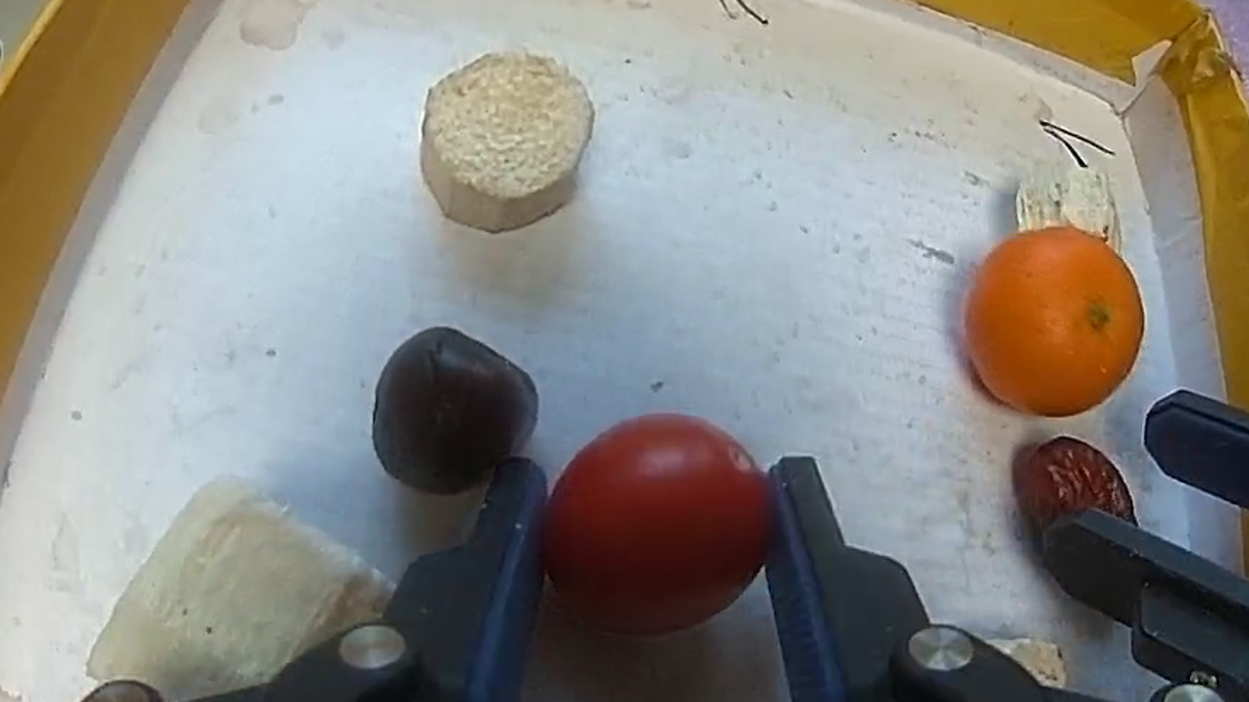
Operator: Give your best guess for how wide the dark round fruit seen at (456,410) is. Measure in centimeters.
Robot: 2.1 cm
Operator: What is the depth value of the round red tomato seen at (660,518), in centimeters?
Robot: 10.3 cm
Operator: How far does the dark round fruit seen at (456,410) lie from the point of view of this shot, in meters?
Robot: 0.111 m
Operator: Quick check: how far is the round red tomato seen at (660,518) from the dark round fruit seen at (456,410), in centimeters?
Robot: 3.0 cm
